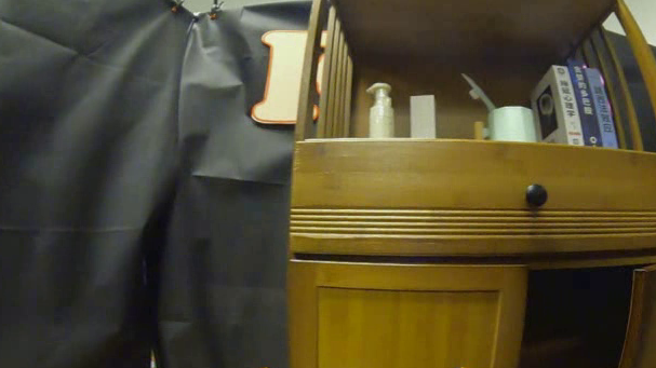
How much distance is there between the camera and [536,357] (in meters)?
0.42

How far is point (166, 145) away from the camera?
0.69 metres

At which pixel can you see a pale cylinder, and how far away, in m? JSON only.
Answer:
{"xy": [511, 124], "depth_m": 0.473}

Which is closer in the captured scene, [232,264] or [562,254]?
[562,254]

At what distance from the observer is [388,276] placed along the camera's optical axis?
34.3 cm

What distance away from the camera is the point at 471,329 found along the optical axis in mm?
316

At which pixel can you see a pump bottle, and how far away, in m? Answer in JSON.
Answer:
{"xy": [380, 112], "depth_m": 0.628}

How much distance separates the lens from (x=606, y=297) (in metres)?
0.44

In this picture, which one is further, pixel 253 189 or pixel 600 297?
pixel 253 189

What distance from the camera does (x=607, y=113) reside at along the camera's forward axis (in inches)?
18.50

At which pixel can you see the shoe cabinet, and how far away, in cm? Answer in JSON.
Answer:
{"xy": [490, 233], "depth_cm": 32.4}

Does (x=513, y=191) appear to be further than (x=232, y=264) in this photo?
No

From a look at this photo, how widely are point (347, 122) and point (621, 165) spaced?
55.2 centimetres

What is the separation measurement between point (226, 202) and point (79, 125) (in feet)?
1.23

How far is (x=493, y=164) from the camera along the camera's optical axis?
0.34 m

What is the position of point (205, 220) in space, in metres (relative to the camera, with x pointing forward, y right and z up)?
(0.723, -0.269, -0.086)

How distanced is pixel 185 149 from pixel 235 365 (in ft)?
1.88

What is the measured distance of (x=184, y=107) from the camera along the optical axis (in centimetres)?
78.4

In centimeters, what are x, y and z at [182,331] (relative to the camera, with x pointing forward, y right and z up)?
(64.1, -32.7, -35.3)

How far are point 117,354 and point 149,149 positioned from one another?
46.7 cm

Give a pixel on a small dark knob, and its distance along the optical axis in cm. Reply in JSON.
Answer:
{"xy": [535, 195], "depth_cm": 31.4}
